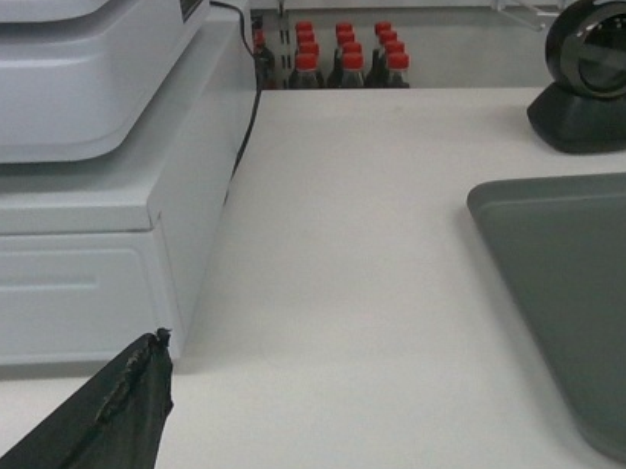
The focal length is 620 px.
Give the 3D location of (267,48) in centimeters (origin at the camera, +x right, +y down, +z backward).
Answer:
(-8.5, -35.6, -116.6)

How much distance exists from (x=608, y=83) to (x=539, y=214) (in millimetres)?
173

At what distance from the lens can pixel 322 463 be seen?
290 millimetres

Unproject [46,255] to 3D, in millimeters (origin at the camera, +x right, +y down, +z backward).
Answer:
(-124, 9, -298)

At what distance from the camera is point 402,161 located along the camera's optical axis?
0.553 metres

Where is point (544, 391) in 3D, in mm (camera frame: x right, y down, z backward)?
(120, 82, -315)

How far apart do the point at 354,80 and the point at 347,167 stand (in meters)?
0.408

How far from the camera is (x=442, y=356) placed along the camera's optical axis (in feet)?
1.122

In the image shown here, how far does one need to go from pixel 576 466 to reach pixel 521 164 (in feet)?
1.050

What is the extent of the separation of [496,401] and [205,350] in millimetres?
161

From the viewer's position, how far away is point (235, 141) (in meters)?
0.534

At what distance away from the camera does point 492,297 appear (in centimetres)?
38.2

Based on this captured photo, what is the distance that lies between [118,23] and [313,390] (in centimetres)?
20.5

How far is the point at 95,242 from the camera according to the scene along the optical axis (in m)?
0.294

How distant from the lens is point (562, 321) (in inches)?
14.00

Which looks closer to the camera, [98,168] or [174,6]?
[98,168]

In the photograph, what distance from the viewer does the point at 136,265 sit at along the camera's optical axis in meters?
0.301

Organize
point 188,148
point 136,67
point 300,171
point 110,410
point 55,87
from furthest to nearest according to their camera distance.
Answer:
point 300,171 → point 188,148 → point 136,67 → point 55,87 → point 110,410

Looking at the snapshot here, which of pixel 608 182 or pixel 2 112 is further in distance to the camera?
pixel 608 182

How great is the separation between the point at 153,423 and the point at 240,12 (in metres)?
0.541

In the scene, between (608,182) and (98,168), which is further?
(608,182)

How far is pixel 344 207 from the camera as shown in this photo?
1.594 ft

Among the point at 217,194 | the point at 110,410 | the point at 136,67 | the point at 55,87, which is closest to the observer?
the point at 110,410
